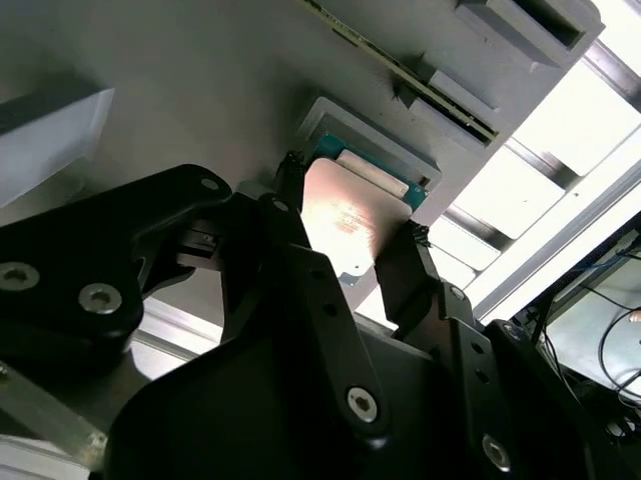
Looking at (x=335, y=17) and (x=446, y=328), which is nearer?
(x=446, y=328)

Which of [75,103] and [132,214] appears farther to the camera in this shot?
[75,103]

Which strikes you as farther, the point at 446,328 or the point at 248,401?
the point at 446,328

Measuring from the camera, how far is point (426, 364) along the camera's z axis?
87 mm

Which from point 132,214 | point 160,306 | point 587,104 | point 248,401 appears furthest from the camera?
point 160,306

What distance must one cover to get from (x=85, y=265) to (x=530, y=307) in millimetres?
1391

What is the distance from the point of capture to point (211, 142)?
0.529ft

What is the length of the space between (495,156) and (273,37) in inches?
4.06

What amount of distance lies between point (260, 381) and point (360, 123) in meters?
0.10

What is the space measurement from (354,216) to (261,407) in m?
0.09

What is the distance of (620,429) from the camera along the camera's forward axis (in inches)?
61.63

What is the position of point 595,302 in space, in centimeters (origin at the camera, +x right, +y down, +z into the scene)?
(80.0, 18.6, 113.7)

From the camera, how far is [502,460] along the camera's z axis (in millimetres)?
65

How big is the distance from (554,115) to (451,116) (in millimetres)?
59

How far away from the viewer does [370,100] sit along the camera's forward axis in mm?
151

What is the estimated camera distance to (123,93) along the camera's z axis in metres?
0.15

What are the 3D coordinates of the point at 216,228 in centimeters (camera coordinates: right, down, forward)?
(-2.6, -0.3, 10.3)

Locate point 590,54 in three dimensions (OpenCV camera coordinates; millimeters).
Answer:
(103, -70, 148)

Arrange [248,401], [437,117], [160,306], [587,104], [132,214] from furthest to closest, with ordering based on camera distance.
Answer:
[160,306], [587,104], [437,117], [132,214], [248,401]

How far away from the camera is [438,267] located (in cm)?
20.3

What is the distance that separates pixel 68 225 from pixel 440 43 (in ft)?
0.43

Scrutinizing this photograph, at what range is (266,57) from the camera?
0.472ft

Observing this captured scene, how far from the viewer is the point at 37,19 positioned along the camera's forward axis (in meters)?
0.14
